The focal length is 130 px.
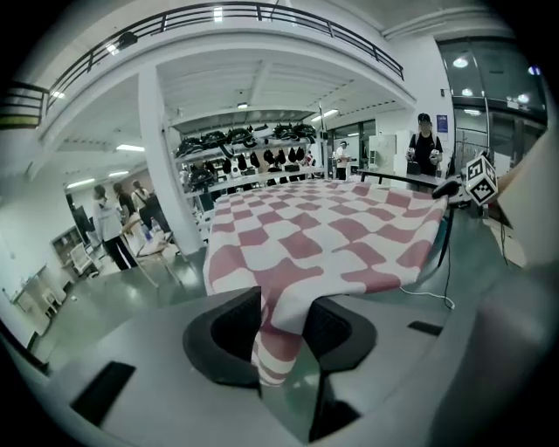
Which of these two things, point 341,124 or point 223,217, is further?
point 341,124

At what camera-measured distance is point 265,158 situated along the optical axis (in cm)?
200.8

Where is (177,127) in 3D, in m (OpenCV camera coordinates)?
(-1.166, -1.085, 1.079)

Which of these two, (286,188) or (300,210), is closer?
(300,210)

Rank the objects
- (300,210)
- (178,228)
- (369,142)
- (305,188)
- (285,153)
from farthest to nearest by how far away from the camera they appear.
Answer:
(369,142) → (285,153) → (178,228) → (305,188) → (300,210)

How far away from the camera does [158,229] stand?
106.2 cm

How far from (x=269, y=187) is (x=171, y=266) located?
1642 millimetres

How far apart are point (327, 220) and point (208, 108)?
380.7 cm

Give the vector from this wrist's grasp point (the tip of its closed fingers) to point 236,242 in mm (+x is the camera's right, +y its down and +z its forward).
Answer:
(-102, -11, 162)

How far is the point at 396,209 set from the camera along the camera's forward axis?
333mm

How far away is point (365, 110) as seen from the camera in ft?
10.592

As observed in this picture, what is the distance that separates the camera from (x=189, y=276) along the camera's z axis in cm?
121.5

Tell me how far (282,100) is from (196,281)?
421.7 centimetres

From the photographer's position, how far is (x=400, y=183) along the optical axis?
3021 millimetres

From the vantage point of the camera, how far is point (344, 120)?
4158 mm

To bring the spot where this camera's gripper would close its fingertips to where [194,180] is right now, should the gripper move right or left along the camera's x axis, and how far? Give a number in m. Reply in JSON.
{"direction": "left", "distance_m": 0.995}

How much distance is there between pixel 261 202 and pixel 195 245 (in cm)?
141.3

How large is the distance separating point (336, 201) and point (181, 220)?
1.566 m

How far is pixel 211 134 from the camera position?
3.994 feet

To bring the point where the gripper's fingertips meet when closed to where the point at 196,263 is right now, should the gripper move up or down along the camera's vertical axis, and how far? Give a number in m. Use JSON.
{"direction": "down", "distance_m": 0.443}

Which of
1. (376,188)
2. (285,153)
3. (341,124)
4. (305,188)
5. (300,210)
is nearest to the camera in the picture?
(300,210)

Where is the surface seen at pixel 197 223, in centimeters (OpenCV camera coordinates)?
(-109.8, 1.1, 159.4)

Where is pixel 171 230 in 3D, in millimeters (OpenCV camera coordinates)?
(-1271, 102, 1291)

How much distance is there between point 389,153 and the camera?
287.9 centimetres

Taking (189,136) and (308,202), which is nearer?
(308,202)

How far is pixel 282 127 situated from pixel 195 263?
6.651 feet

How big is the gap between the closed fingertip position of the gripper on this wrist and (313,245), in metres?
0.134
